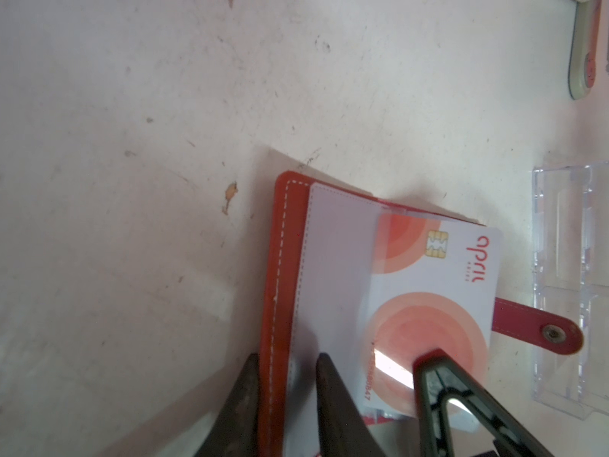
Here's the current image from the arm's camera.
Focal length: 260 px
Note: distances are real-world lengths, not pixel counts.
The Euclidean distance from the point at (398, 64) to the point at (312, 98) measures 5.5 cm.
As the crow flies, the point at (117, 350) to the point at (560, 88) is 35.8 cm.
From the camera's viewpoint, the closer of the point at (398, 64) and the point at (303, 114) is the point at (303, 114).
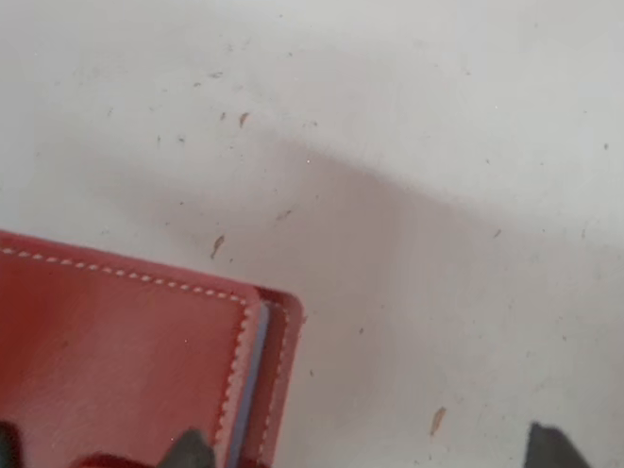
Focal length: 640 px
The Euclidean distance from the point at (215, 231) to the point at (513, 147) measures 14.2 cm.
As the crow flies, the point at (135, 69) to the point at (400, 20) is 15.5 cm.
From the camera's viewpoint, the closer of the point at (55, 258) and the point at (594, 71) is the point at (55, 258).
